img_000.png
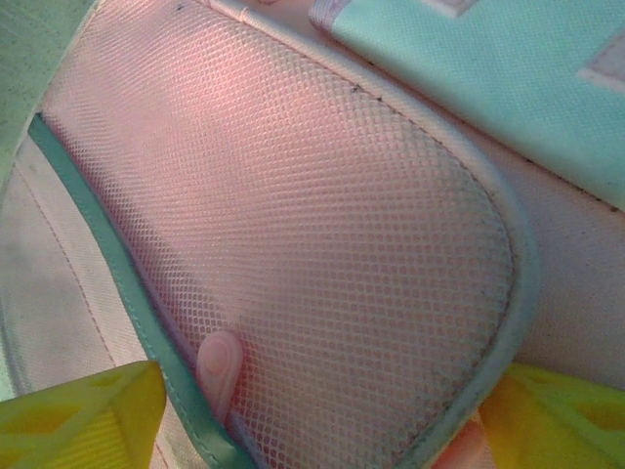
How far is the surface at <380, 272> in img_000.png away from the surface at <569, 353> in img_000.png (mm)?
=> 44 mm
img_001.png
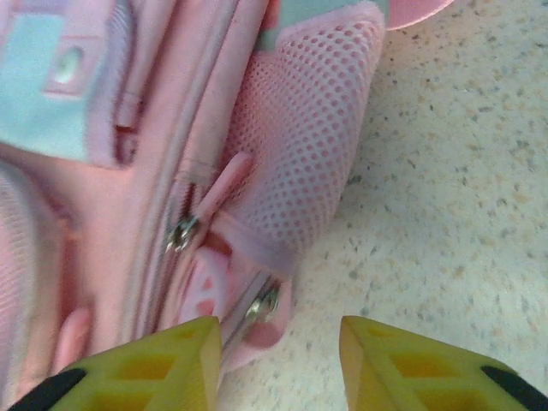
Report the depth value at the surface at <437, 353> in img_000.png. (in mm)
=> 80 mm
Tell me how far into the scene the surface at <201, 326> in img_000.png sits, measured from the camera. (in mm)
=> 107 mm
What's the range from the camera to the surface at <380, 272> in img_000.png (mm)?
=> 88 mm
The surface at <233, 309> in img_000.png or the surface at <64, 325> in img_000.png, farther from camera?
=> the surface at <64, 325> in img_000.png
